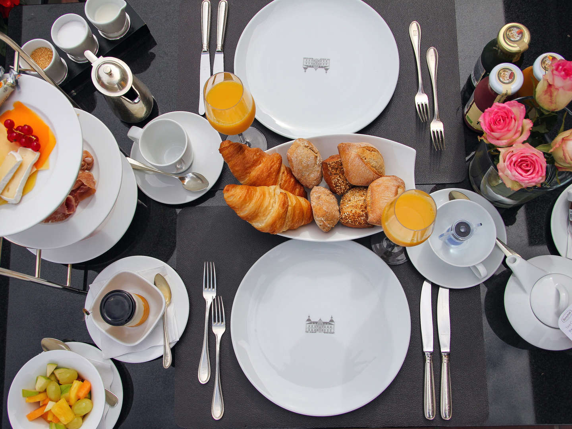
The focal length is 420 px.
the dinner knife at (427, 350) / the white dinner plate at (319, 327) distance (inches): 6.6
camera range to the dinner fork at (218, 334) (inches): 26.1
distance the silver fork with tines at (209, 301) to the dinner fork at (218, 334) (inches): 2.2
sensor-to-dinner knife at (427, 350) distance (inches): 25.2
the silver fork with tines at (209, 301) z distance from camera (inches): 26.6
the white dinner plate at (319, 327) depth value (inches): 26.2
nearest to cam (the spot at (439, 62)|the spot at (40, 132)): spot at (40, 132)
